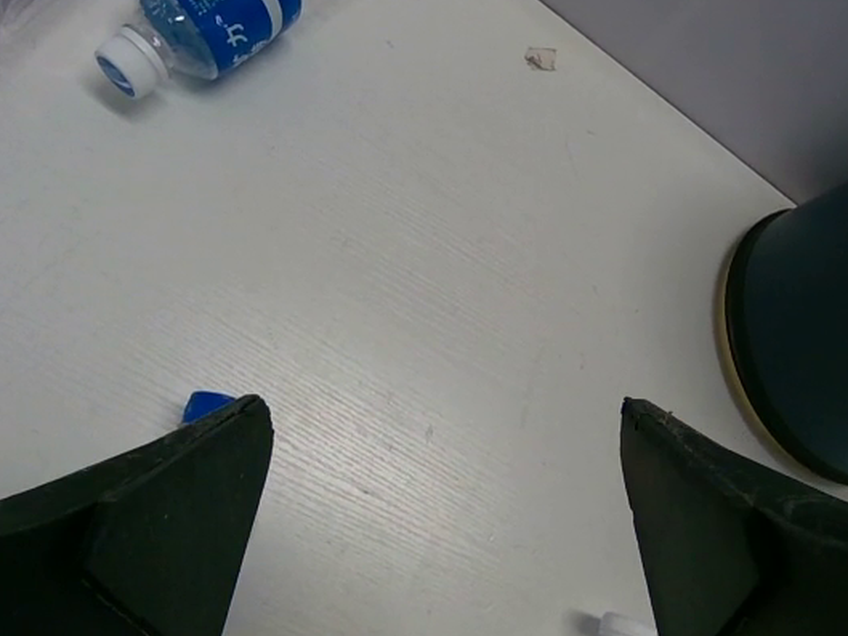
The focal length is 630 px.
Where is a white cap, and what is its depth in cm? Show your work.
Pixel: (130, 61)
Edges: (113, 82), (150, 45)
Span in the image = √((150 - 113)² + (82 - 45)²) = 52 px
Actual span ≈ 2.8 cm
Depth = focal length × actual span / span in the image = 630 × 2.8 / 52 = 33.9 cm
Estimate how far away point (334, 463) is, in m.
0.350
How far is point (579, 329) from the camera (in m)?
0.436
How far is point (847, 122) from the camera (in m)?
0.481
